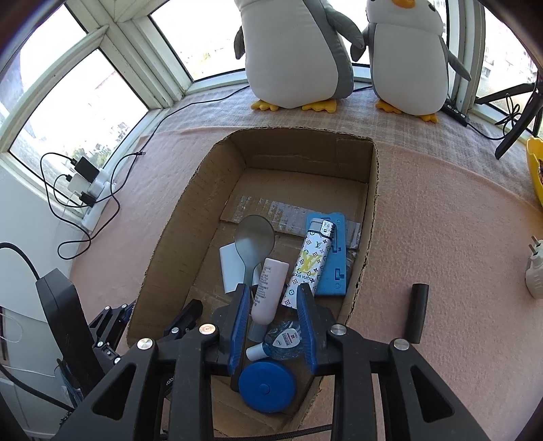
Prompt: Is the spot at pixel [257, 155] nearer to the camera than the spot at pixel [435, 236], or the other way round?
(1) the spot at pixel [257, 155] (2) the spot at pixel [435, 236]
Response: 2

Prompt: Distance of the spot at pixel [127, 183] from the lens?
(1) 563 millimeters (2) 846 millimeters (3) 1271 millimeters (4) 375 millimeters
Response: 4

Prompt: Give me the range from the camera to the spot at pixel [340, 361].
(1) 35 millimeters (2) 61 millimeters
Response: 2

